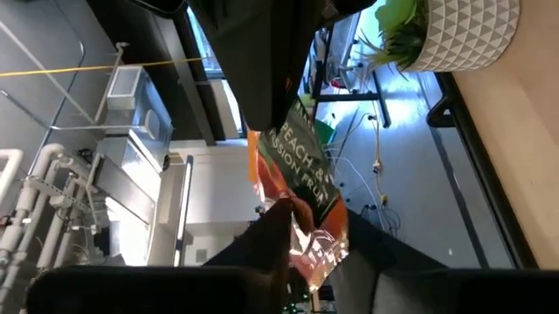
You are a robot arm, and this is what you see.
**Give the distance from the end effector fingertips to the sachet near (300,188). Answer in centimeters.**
1.3 cm.

